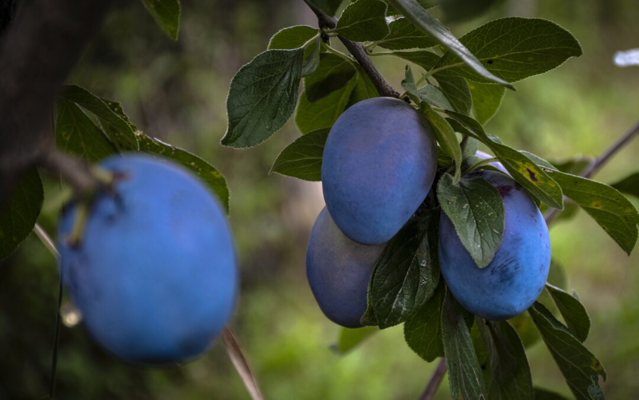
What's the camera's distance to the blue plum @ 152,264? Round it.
approx. 19 cm
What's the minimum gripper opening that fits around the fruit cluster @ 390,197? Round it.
approx. 8 cm
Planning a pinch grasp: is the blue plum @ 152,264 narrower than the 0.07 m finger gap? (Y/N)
Y
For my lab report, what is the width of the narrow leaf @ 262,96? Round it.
approx. 2 cm
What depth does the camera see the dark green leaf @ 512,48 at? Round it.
approx. 27 cm
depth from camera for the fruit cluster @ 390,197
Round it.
approx. 25 cm
